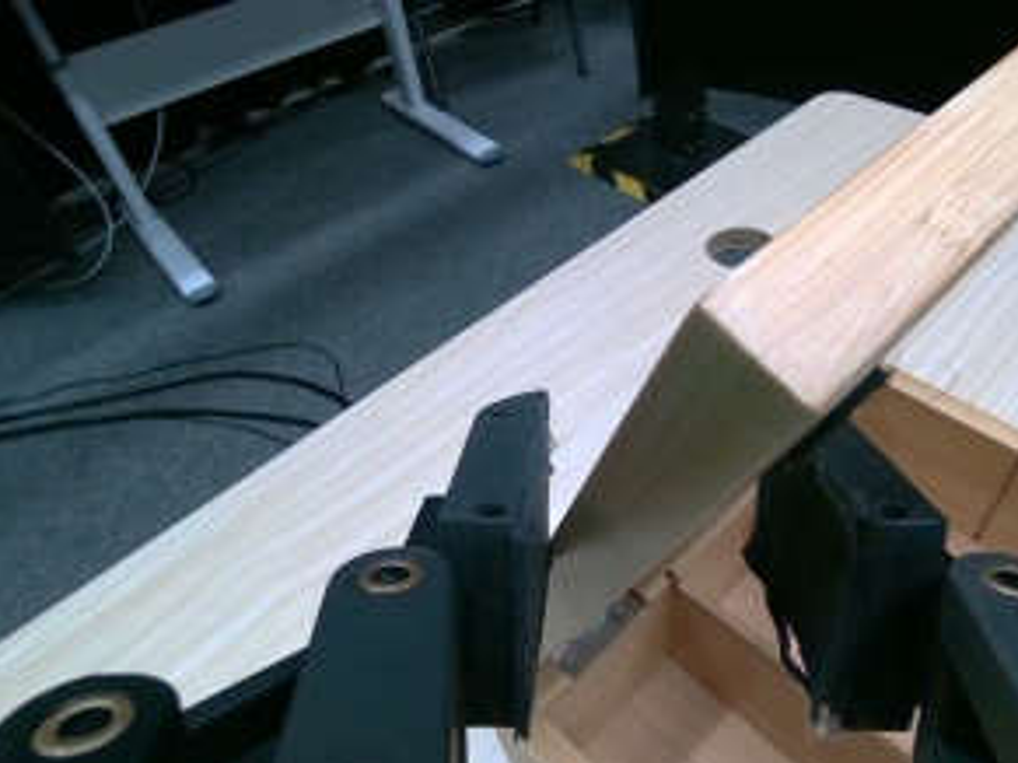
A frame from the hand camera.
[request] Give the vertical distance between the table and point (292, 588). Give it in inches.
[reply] 0.0
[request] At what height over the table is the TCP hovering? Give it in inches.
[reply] 9.1
